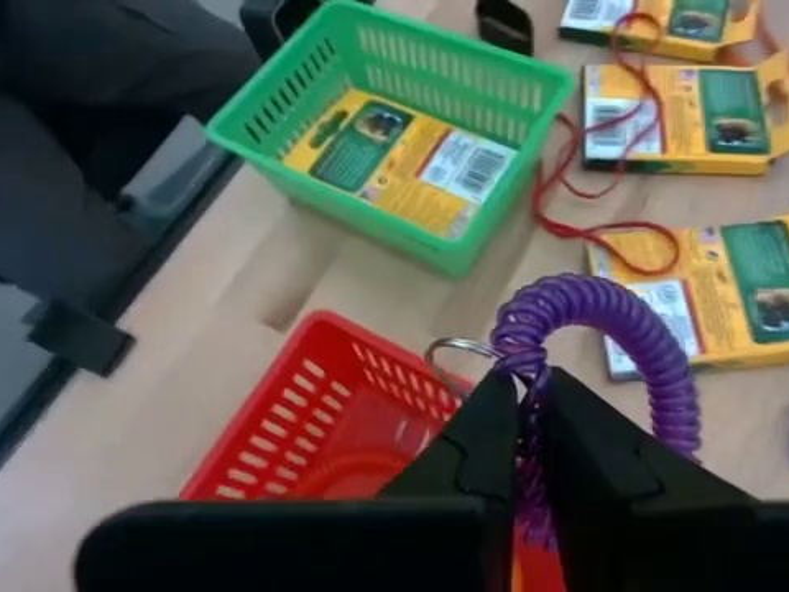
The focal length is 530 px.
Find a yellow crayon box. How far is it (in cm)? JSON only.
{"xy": [701, 25], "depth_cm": 32.2}
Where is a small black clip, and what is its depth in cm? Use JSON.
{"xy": [507, 27], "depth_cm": 33.4}
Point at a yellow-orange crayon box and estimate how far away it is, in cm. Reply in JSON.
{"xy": [755, 303], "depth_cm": 24.1}
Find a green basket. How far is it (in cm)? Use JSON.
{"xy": [360, 48], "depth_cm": 30.3}
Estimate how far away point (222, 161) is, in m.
0.323
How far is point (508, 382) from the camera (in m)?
0.096
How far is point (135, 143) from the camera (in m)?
0.619
